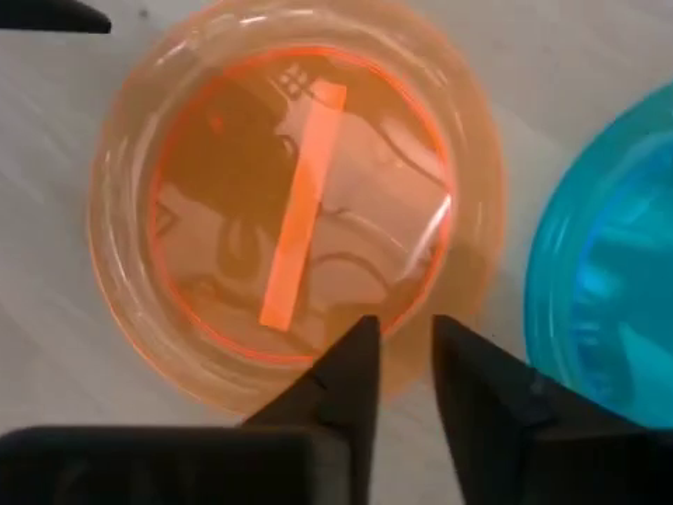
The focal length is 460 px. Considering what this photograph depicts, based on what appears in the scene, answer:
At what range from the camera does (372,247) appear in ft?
0.55

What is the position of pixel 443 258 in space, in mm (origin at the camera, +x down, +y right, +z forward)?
(2, 38, 161)

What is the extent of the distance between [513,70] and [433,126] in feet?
0.11

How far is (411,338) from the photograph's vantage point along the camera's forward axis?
162 mm

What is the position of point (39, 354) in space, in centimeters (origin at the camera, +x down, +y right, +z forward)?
(4.3, -12.5, 19.6)

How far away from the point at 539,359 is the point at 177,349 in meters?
0.14

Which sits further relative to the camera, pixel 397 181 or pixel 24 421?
pixel 24 421

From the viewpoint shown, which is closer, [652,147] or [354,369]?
[354,369]

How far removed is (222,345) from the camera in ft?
0.59

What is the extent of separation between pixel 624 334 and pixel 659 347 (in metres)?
0.01

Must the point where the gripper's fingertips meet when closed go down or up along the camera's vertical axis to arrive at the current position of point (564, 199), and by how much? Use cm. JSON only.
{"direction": "up", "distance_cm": 3.7}

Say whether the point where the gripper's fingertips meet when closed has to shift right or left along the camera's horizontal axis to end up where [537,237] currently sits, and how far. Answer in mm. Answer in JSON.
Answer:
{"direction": "right", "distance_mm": 53}

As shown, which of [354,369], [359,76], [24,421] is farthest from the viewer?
[24,421]

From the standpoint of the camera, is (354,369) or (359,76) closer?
(354,369)

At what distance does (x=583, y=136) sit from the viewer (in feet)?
0.50

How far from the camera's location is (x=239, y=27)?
7.16 inches

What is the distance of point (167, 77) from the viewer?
0.19 metres

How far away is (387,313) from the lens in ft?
0.54

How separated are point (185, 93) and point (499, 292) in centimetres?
14.4

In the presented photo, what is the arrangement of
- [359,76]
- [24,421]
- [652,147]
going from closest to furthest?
[652,147] < [359,76] < [24,421]

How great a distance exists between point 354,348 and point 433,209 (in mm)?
90

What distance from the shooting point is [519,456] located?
5.9cm

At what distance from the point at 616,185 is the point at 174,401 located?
0.18m

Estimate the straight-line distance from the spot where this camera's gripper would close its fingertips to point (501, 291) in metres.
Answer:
0.06

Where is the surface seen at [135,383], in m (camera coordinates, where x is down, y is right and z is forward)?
(0.053, -0.081, 0.186)

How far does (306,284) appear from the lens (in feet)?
0.56

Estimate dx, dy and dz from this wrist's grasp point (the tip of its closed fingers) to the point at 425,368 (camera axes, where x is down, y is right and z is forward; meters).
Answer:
(0.022, 0.016, 0.052)
